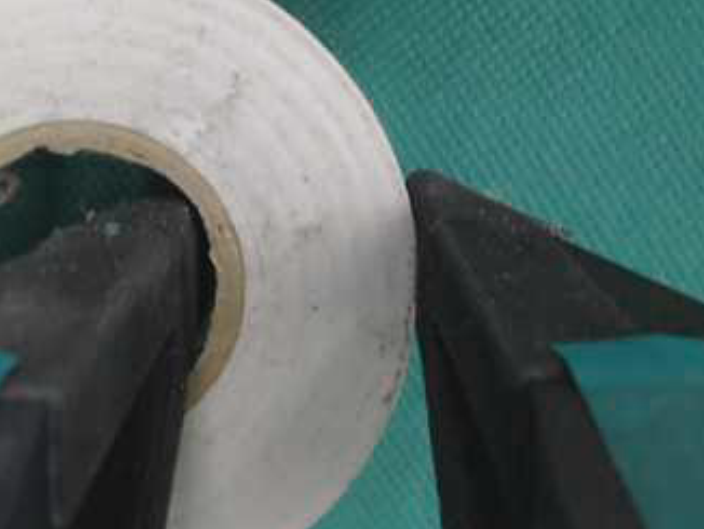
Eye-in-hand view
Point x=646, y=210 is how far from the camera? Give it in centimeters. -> 17.6
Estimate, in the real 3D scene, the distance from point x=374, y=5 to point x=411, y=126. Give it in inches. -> 0.6
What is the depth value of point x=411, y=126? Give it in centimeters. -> 17.1
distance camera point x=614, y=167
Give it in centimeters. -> 17.5
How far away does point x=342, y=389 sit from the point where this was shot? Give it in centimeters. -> 15.5
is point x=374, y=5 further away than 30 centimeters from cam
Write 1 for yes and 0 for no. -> 0
